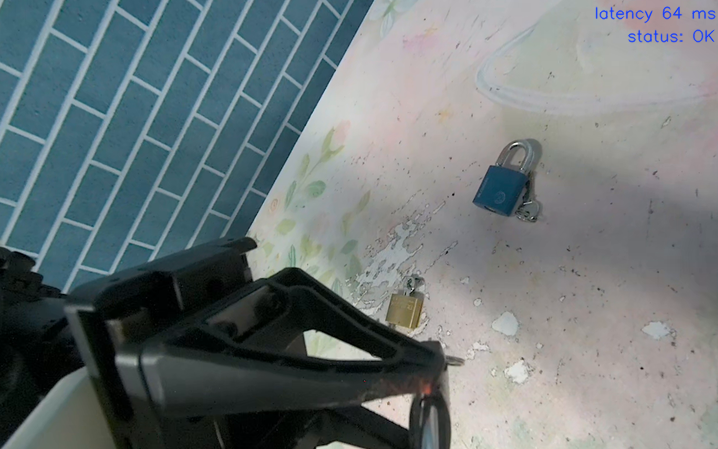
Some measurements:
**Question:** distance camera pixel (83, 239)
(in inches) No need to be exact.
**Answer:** About 25 inches from the camera.

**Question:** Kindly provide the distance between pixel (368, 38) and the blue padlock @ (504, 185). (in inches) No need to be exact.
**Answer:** It comes to 15 inches.

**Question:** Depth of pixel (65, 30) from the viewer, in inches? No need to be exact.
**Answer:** Roughly 22 inches from the viewpoint.

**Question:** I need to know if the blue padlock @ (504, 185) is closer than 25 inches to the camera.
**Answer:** Yes.

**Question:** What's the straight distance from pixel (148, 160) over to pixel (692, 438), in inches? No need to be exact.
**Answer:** Estimated: 28 inches.

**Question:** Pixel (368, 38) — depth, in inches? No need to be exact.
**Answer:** 24 inches or so.

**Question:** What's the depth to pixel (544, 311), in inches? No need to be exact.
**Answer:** Around 10 inches.

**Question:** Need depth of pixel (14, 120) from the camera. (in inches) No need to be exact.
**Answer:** 22 inches or so.

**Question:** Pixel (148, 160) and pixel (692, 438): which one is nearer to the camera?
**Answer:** Pixel (692, 438) sits closer.

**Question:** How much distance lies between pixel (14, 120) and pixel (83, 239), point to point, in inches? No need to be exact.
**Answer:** Looks like 6 inches.

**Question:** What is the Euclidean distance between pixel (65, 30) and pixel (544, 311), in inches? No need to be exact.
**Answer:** Close to 25 inches.

